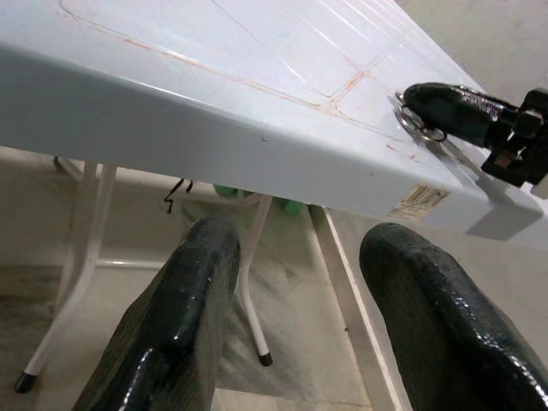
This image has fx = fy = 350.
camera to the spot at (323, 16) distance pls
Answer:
349 millimeters
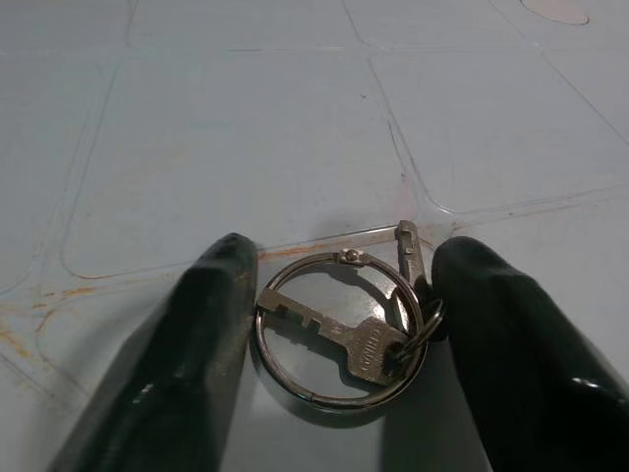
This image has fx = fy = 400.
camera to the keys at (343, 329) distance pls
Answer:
100 millimeters
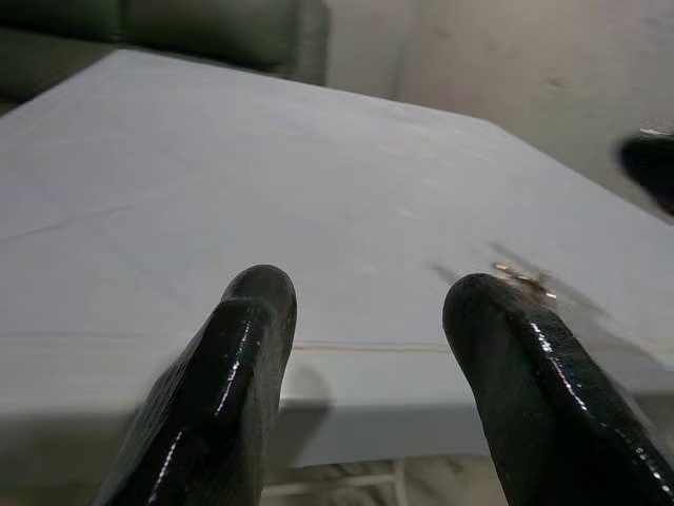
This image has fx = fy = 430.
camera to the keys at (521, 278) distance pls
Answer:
306 millimeters
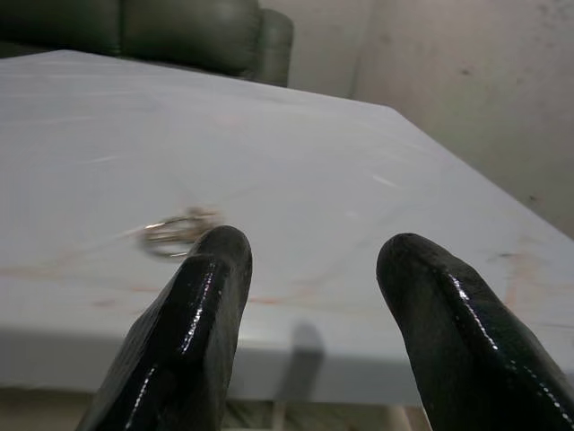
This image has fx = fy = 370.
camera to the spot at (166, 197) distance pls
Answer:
286 millimeters
